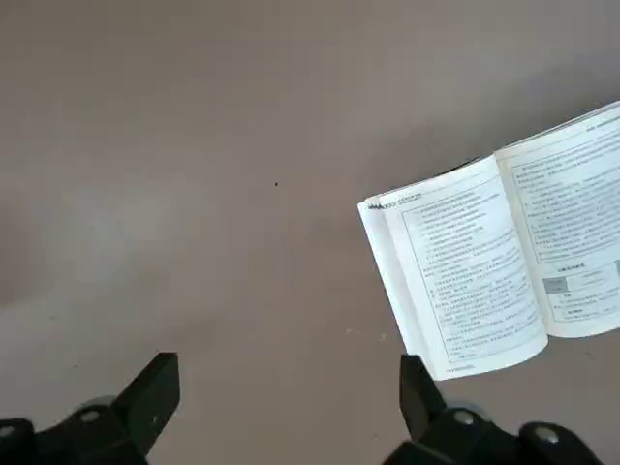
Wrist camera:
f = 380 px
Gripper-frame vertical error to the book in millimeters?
up 3 millimetres

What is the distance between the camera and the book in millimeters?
411 millimetres

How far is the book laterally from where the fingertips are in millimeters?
right 207 millimetres

